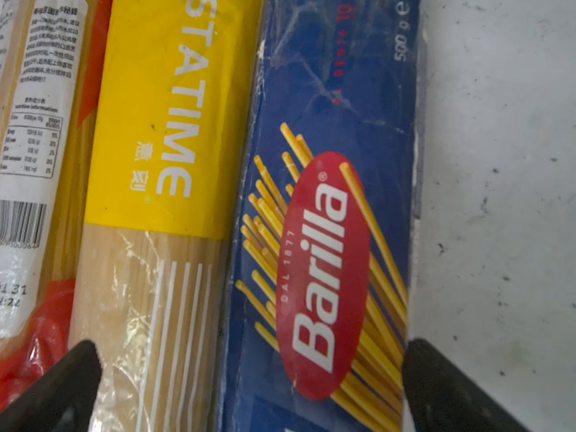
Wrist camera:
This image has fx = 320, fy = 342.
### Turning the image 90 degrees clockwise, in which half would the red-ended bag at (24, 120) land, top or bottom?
Top.

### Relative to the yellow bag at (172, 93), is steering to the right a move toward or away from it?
Away from.

